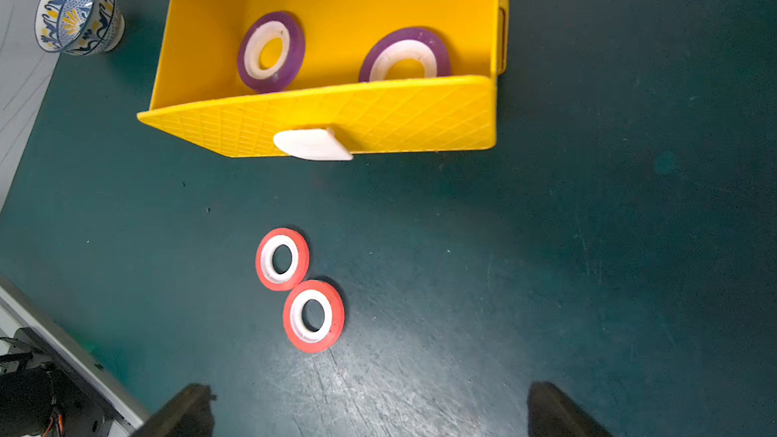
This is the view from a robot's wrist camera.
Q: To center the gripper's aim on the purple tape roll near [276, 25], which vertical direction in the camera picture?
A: up
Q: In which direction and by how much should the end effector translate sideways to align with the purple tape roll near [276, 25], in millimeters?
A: left 59 mm
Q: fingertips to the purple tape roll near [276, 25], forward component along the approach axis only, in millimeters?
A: 199 mm
